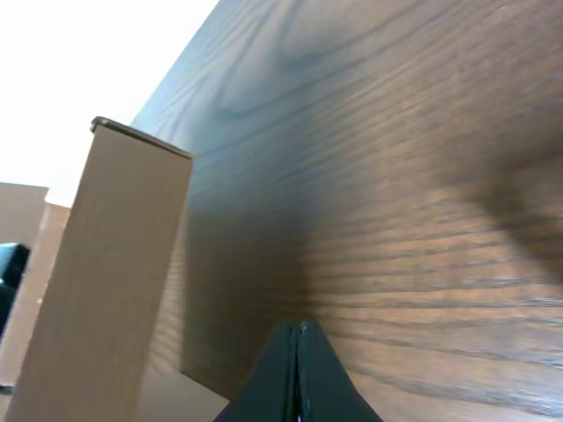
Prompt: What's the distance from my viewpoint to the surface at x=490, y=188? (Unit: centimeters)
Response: Looks like 12.5 centimeters.

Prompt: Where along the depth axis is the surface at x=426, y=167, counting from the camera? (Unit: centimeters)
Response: 14.7 centimeters or so.

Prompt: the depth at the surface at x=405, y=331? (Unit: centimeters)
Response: It's about 14.9 centimeters away.

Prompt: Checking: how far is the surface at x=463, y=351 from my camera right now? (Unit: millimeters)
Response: That's 129 millimeters.

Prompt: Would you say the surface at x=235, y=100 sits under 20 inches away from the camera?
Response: yes

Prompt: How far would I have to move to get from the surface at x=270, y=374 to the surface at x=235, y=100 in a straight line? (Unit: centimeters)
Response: I get 24.7 centimeters.

